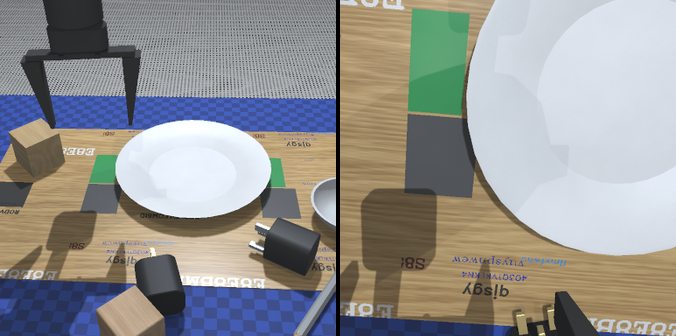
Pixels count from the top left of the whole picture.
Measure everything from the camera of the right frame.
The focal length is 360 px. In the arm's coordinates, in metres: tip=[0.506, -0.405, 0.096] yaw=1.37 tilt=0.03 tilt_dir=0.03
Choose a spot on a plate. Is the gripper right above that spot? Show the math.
Plate: pixel (601, 101)
Where the gripper would land: (448, 177)
Gap right in the image ≈ 0.093 m
Gap up in the image ≈ 0.050 m
Image right, in the arm's axes = (cos(yaw), sin(yaw)) = (cos(1.37), sin(1.37)) = (0.199, 0.980)
Image up, in the arm's axes = (-sin(yaw), cos(yaw)) = (-0.980, 0.199)
Move = gap right × image right + gap up × image up = 0.093 × (0.199, 0.980) + 0.050 × (-0.980, 0.199) = (-0.030, 0.101) m
Goal = tip + move = (0.506, -0.405) + (-0.030, 0.101) = (0.476, -0.304) m
Distance to move = √((-0.030)² + 0.101²) = 0.105 m
Lined up (within 0.02 m)? 0.105 ≥ 0.02, so no
